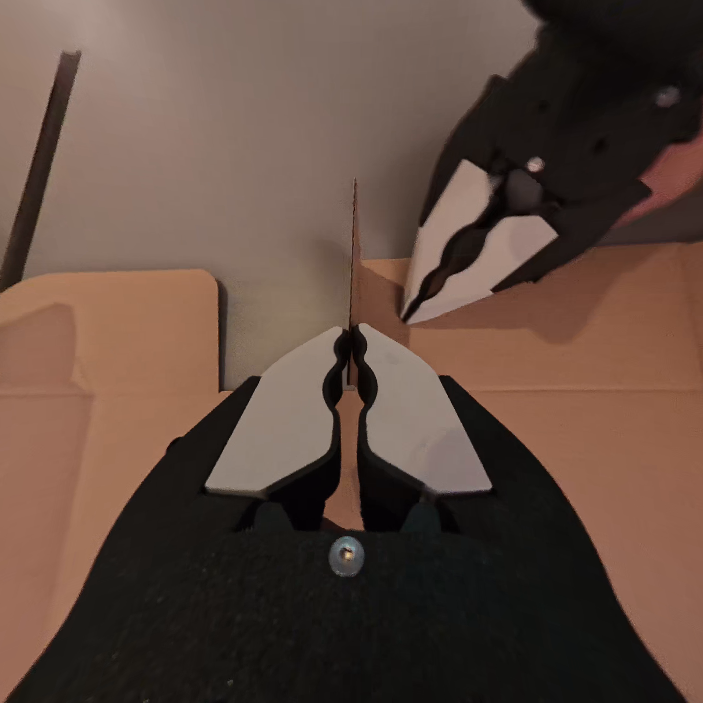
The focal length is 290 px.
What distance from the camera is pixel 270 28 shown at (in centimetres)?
28.4

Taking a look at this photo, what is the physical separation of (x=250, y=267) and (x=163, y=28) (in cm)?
28.4

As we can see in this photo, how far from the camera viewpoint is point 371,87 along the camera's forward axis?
0.260 metres

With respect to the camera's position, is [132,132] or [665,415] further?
[132,132]

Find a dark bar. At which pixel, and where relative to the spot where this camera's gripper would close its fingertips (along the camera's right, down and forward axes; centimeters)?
[42,164], offset (-30.2, -17.4, 14.7)

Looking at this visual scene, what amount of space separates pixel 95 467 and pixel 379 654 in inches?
10.87

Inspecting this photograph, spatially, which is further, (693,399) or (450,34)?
(450,34)

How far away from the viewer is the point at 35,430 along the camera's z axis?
23.3 cm

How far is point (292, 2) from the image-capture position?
285 mm

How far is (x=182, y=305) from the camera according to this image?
0.785 feet

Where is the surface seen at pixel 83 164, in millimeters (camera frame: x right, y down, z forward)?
(-258, -180, 284)

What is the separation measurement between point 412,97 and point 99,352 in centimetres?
33.7

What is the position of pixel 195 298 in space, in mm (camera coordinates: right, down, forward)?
(-127, -43, 240)

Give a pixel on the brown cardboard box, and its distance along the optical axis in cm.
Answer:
(551, 362), 20.6 cm

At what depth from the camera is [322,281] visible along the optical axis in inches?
9.31

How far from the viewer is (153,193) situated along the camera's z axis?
0.269 metres

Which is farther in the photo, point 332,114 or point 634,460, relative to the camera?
point 332,114

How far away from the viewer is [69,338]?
24.1 cm

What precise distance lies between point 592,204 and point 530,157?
35 millimetres
